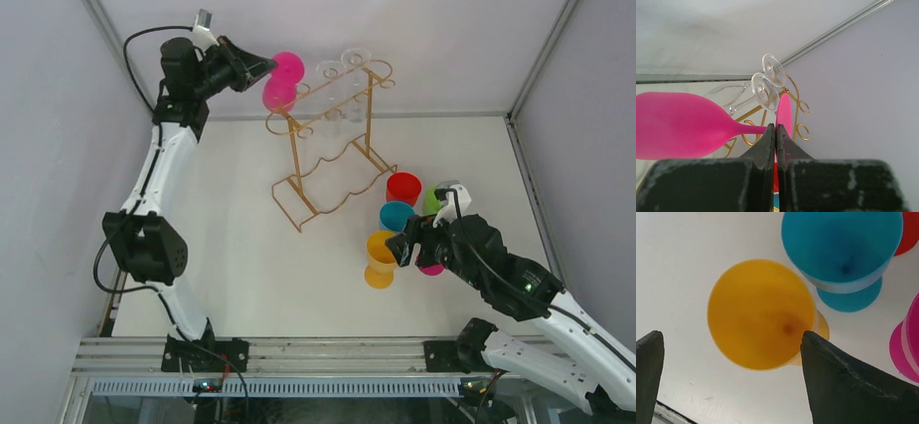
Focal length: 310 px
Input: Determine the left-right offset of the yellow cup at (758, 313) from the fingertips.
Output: Right by 2.4 cm
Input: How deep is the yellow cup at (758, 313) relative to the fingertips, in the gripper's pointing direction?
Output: 9.2 cm
